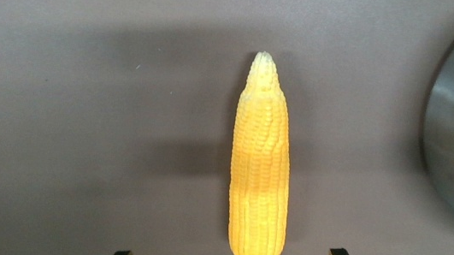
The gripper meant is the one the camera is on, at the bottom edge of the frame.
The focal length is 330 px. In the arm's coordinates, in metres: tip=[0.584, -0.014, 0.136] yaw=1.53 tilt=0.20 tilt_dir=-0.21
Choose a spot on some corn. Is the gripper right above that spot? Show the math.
Corn: at (261, 160)
Going straight down, the gripper lands at: (243, 169)
Error right in the image ≈ 0.015 m
Error up in the image ≈ 0.010 m
Image right, in the arm's axes = (cos(yaw), sin(yaw)) = (cos(1.53), sin(1.53)) = (0.041, 0.999)
Image up, in the arm's axes = (-sin(yaw), cos(yaw)) = (-0.999, 0.041)
Move = error right * image right + error up * image up = 0.015 * (0.041, 0.999) + 0.010 * (-0.999, 0.041) = (-0.009, 0.015) m
New position = tip + move = (0.584, -0.014) + (-0.009, 0.015) = (0.575, 0.001) m
Length of the move = sqrt((-0.009)^2 + 0.015^2) = 0.017 m
Lined up (within 0.02 m)? 0.017 < 0.02, so yes
